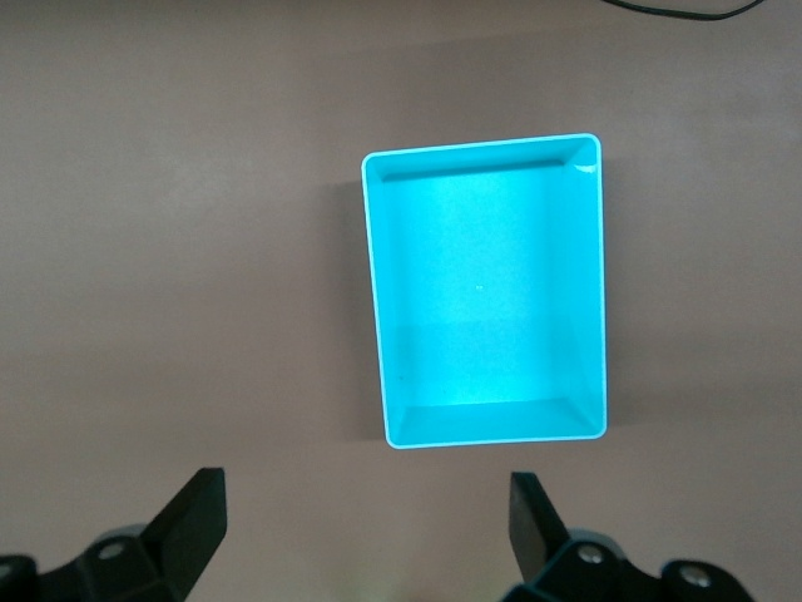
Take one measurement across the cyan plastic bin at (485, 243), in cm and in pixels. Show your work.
Real size ≈ 32.8 cm
Opposite edges: (480, 143), (498, 441)
Apparent size = √((498 - 480)² + (441 - 143)²) = 299 px
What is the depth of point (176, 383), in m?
0.663
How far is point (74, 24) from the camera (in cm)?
60.3
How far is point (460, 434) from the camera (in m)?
0.559
